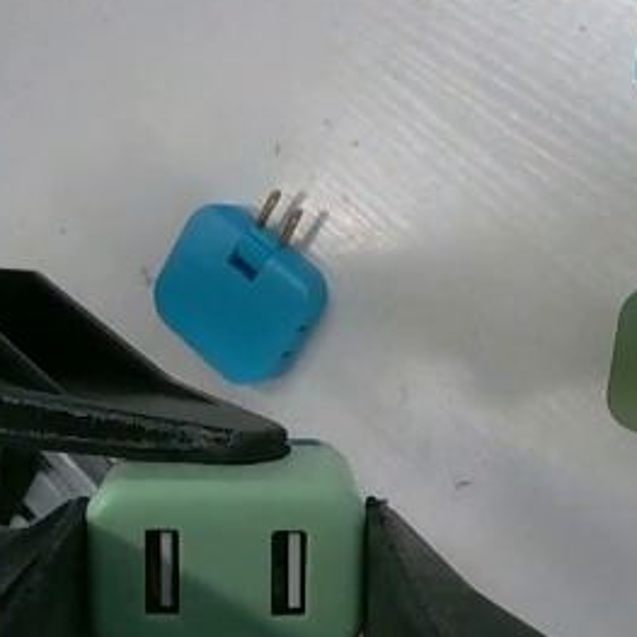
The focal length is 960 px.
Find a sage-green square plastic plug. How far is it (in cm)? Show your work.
Location: (219, 560)
Edges: (88, 553), (361, 547)
Span in the image = √((361 - 88)² + (553 - 547)²) = 273 px
Real span ≈ 3.8 cm
Distance from the camera = focal length × real span / span in the image = 960 × 3.8 / 273 = 13.4 cm
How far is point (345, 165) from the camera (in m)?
0.362
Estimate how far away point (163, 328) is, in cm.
42.0
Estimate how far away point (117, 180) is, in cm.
42.2
